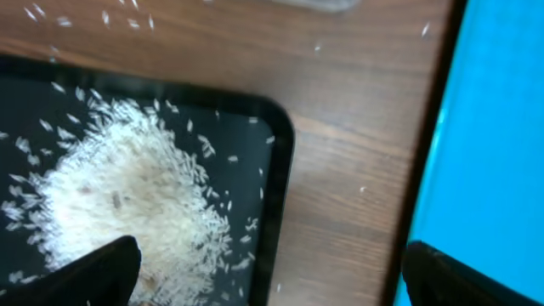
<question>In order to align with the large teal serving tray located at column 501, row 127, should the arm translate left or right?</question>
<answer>That's right.</answer>
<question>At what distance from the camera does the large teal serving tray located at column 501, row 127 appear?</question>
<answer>About 8.3 inches from the camera.</answer>
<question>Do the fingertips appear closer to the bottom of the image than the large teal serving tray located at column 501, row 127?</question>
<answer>Yes.</answer>
